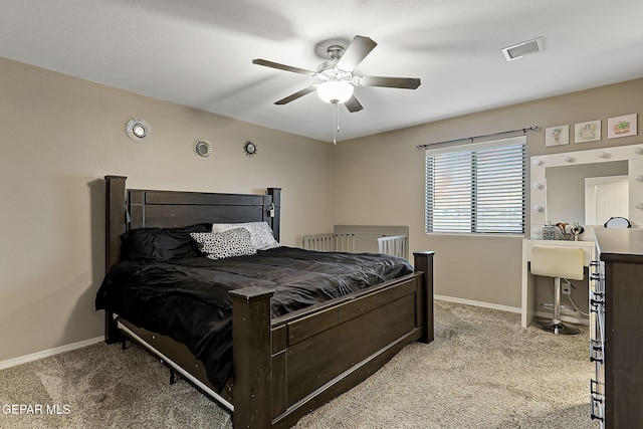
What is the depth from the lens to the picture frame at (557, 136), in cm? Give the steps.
Opposite edges: (544, 136), (569, 136)
Physical span across the view ≈ 25.6 cm
Apparent span = 569 - 544 = 25 px
Focal length ≈ 330 px
Distance = focal length · physical span / apparent span = 330 · 25.6 / 25 = 337.9 cm
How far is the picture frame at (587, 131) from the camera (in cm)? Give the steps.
Opposite edges: (574, 131), (601, 131)
Physical span across the view ≈ 27.1 cm
Apparent span = 601 - 574 = 27 px
Distance = focal length · physical span / apparent span = 330 · 27.1 / 27 = 331.2 cm
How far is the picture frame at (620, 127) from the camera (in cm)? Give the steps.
Opposite edges: (607, 126), (637, 126)
Physical span across the view ≈ 28.5 cm
Apparent span = 637 - 607 = 30 px
Distance = focal length · physical span / apparent span = 330 · 28.5 / 30 = 313.5 cm
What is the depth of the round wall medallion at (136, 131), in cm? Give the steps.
Opposite edges: (124, 130), (152, 130)
Physical span across the view ≈ 27.1 cm
Apparent span = 152 - 124 = 28 px
Distance = focal length · physical span / apparent span = 330 · 27.1 / 28 = 319.4 cm
